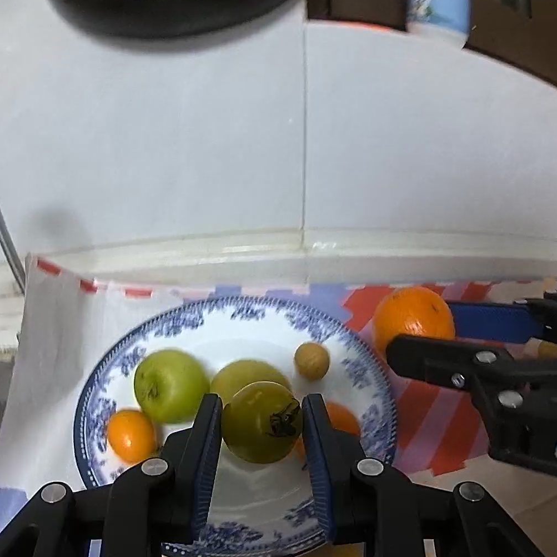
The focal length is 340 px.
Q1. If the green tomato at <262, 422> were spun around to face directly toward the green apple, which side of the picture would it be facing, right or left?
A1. Left

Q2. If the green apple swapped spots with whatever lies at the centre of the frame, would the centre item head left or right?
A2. Left

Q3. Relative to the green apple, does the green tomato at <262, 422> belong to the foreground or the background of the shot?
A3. The foreground

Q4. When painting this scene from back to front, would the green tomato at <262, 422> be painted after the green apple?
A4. Yes

